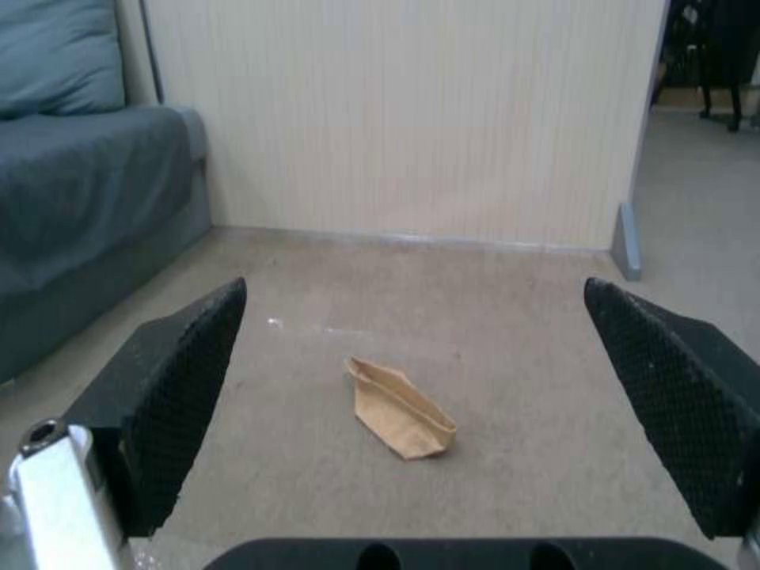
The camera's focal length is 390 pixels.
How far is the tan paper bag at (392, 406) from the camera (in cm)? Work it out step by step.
Real span ≈ 20.3 cm
Edge pixels: (346, 362), (440, 452)
Span in the image = √((440 - 346)² + (452 - 362)²) = 130 px
Distance = focal length × real span / span in the image = 390 × 20.3 / 130 = 60.9 cm
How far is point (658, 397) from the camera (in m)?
0.09
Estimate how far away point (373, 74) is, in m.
1.01
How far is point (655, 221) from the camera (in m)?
1.20
